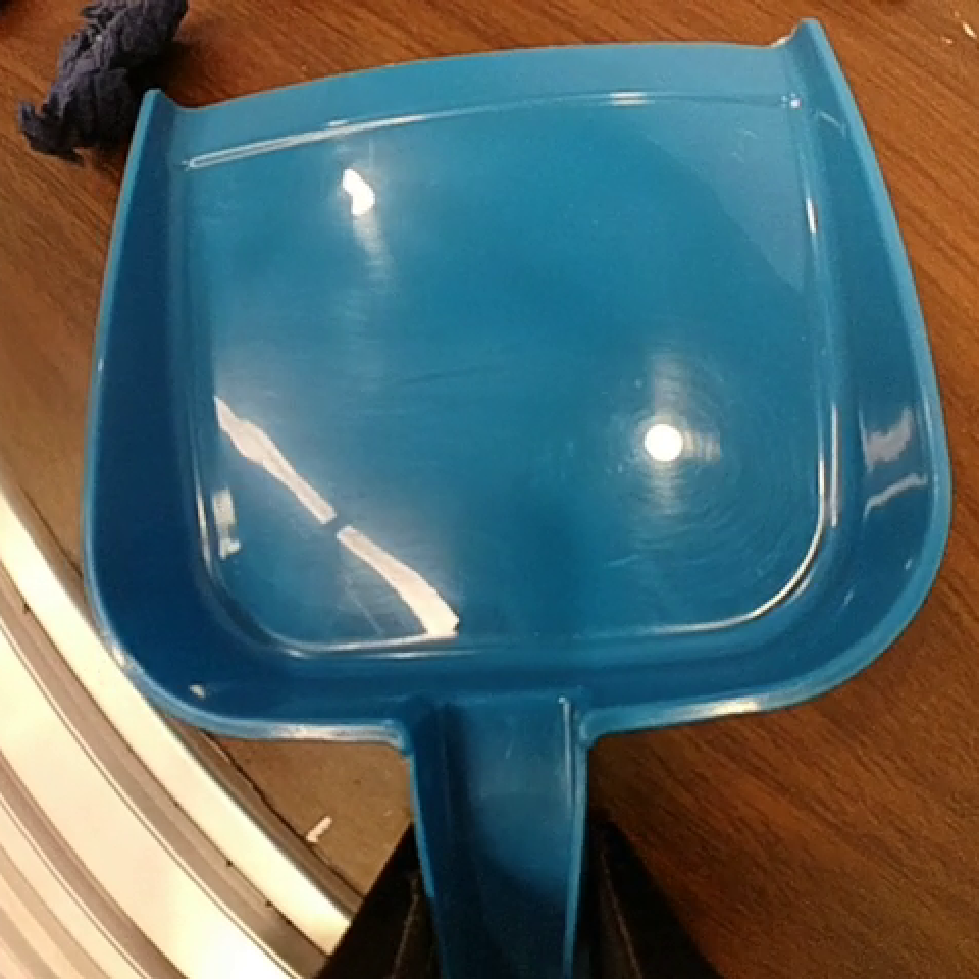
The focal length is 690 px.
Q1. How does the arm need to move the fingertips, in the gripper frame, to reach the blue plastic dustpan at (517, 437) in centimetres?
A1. right: 0.0; up: 5.3; forward: 3.1

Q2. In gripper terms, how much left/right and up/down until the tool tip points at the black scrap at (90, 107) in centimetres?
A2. left: 8.3; up: 11.3

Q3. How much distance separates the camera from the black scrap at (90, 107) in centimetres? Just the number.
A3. 10.6

